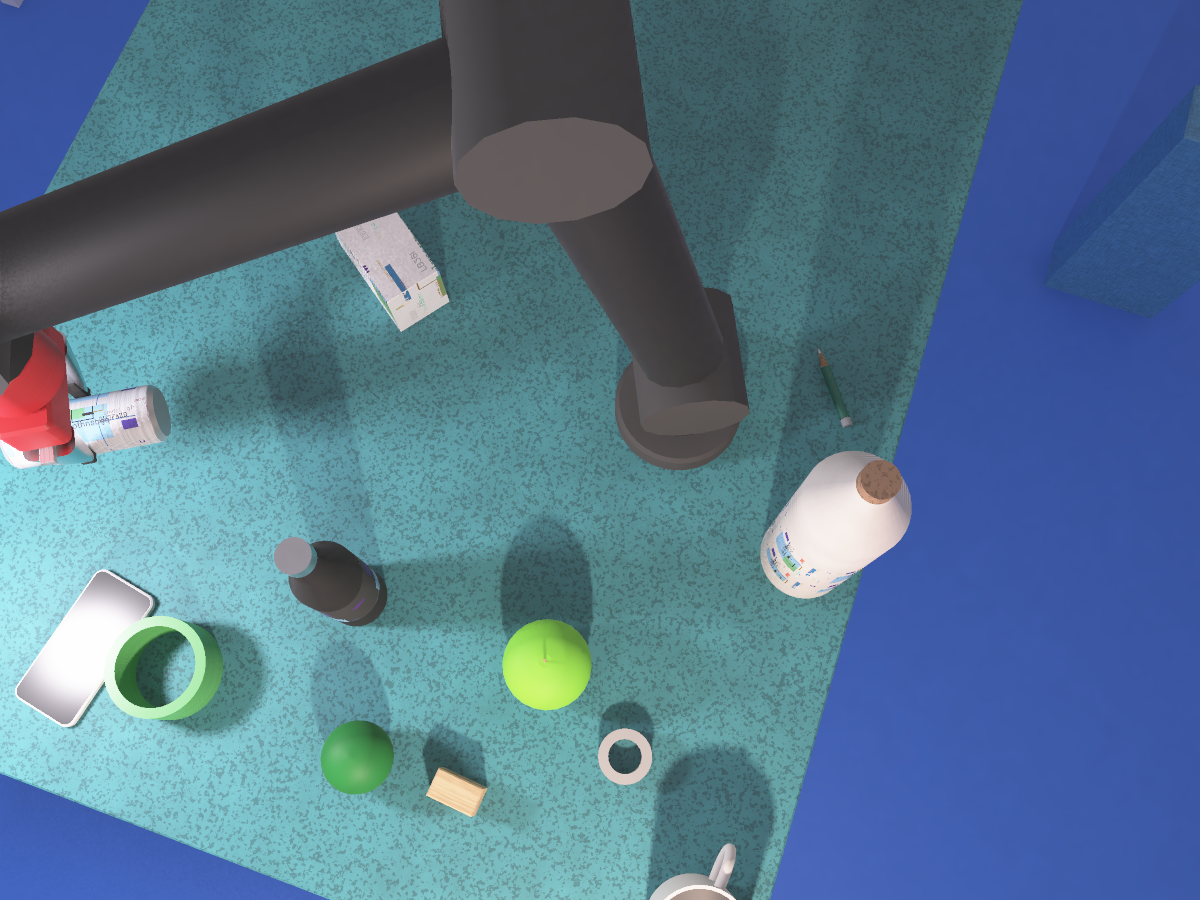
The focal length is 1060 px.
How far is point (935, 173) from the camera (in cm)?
119.1
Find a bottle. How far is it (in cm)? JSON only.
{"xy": [332, 580], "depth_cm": 89.9}
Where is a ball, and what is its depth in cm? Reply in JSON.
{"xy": [357, 757], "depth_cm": 95.8}
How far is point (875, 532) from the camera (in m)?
0.816
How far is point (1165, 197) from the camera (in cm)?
175.3
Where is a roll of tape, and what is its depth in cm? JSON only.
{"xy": [644, 756], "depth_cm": 100.2}
